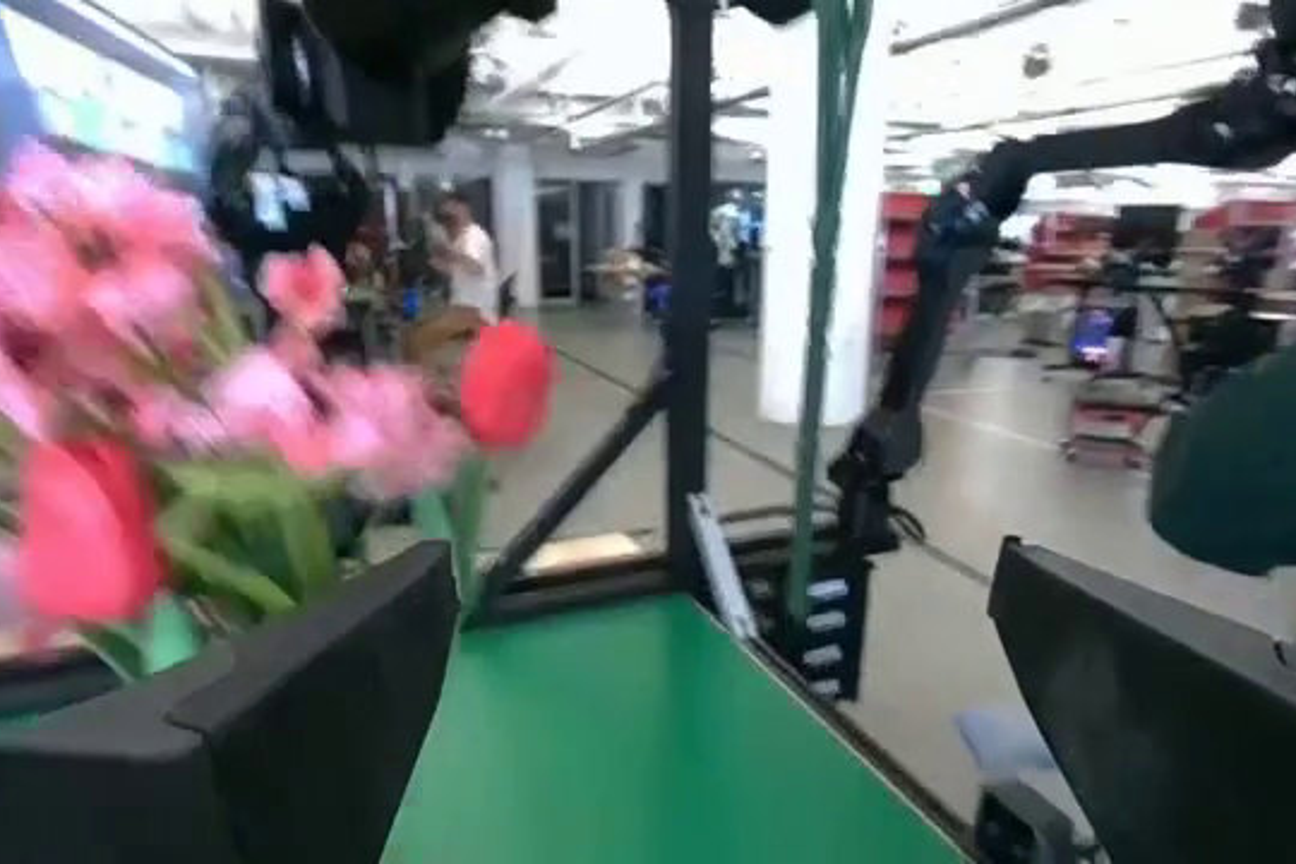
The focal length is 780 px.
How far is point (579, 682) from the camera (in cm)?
64.7
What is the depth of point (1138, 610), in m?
0.08
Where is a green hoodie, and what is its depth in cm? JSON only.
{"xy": [1273, 459], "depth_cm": 51.7}
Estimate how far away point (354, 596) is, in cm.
8.6
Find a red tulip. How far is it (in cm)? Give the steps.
Pixel: (90, 555)
Opposite edges: (88, 442), (88, 620)
Size in the image = 620 − 442 = 178 px
Real size ≈ 4.1 cm
Distance from the camera = focal length × real size / size in the image = 780 × 4.1 / 178 = 18.0 cm
